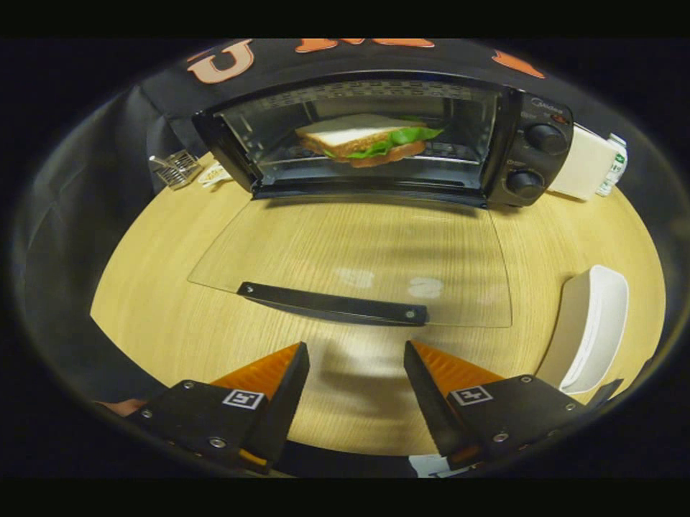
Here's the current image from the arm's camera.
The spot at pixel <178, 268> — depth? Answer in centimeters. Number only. 29.3
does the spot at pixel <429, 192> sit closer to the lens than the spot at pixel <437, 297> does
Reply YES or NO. NO.
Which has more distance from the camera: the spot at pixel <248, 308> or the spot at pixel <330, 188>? spot at pixel <330, 188>
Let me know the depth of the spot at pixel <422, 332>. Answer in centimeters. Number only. 17.2
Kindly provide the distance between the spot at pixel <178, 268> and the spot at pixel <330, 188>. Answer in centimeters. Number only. 26.1
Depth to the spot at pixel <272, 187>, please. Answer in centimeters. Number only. 29.3
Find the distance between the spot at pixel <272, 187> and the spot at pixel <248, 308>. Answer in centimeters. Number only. 18.2
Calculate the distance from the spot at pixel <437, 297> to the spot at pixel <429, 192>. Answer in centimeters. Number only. 12.8
